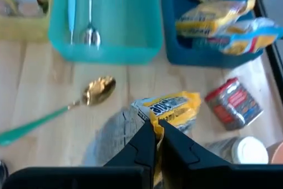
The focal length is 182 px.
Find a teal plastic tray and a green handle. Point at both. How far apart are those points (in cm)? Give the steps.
Teal plastic tray: pixel (104, 47), depth ≈ 29.3 cm
Green handle: pixel (54, 113), depth ≈ 30.1 cm
Offset in the image plane ≈ 13.7 cm
Depth offset = 30.1 - 29.3 = 0.8 cm
Distance = sqrt(offset in the image plane^2 + depth offset^2) = sqrt(13.7^2 + 0.8^2) = 13.7 cm
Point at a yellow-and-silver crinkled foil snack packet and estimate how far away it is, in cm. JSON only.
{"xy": [168, 111], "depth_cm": 12.7}
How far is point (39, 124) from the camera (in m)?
0.291
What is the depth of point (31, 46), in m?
0.333
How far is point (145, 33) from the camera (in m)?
0.392
